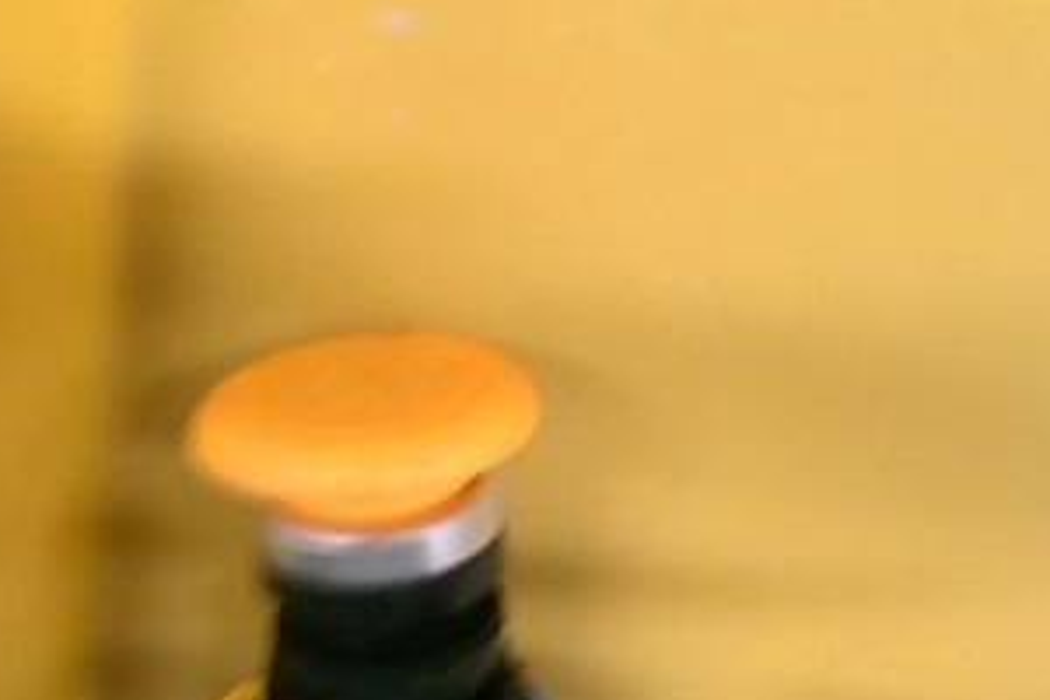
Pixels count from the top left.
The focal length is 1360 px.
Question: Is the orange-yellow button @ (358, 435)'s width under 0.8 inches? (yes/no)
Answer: No

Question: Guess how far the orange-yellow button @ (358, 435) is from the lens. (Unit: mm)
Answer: 144 millimeters

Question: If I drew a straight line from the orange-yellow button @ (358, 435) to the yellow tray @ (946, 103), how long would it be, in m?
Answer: 0.083 meters

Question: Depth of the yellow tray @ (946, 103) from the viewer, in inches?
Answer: 6.4 inches

